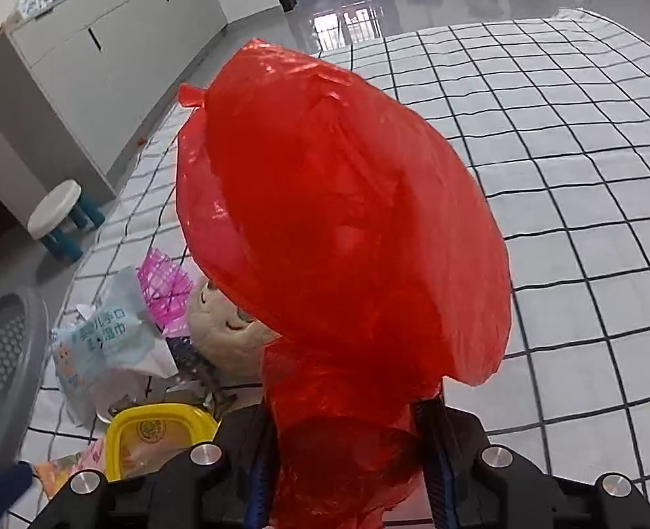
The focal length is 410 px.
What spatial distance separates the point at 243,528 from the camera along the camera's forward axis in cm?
6.0

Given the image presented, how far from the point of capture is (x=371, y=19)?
6.632 feet

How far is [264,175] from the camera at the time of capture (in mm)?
74

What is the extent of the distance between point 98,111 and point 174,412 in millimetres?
1664

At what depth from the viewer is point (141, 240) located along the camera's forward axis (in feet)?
1.185

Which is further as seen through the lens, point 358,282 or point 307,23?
point 307,23

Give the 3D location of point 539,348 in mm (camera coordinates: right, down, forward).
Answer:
(109, 42, 183)

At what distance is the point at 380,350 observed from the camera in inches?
3.22

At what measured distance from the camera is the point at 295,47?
2.008 meters

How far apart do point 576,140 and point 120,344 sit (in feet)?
1.199

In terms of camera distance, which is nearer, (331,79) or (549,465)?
(331,79)

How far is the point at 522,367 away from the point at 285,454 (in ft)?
0.469

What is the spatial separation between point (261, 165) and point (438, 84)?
372 millimetres

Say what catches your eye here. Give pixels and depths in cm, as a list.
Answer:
- red plastic bag [342, 246]: 7.5 cm

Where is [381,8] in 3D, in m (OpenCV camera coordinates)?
(0.323, -1.599, 2.143)

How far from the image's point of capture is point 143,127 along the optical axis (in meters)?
1.741

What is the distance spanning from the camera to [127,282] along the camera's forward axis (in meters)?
0.240
